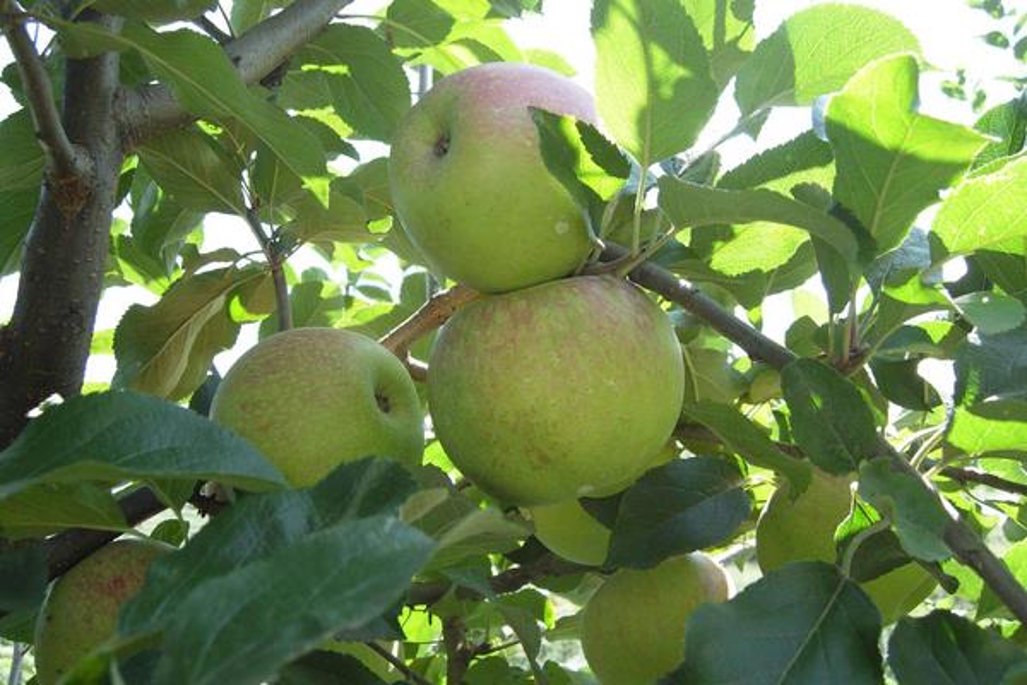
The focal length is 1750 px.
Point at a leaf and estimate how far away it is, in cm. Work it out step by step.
Location: (262, 538)
Endpoints: (122, 613), (399, 466)
Size in the image = sqrt((399 - 122)^2 + (613 - 466)^2) = 314 px
Actual size ≈ 7.6 cm
Depth = focal length * actual size / size in the image = 1750 * 7.6 / 314 = 42.4 cm
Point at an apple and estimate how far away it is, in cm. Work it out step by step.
Location: (555, 389)
Endpoints: (435, 423), (678, 355)
Size in the image = sqrt((678 - 435)^2 + (423 - 355)^2) = 252 px
Actual size ≈ 7.6 cm
Depth = focal length * actual size / size in the image = 1750 * 7.6 / 252 = 52.8 cm
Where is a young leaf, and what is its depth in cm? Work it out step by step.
Location: (892, 149)
Endpoints: (882, 59), (901, 242)
Size in the image = sqrt((901 - 882)^2 + (242 - 59)^2) = 184 px
Actual size ≈ 5.4 cm
Depth = focal length * actual size / size in the image = 1750 * 5.4 / 184 = 51.4 cm
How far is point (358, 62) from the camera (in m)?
0.697
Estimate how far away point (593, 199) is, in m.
0.521
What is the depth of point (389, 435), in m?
0.558
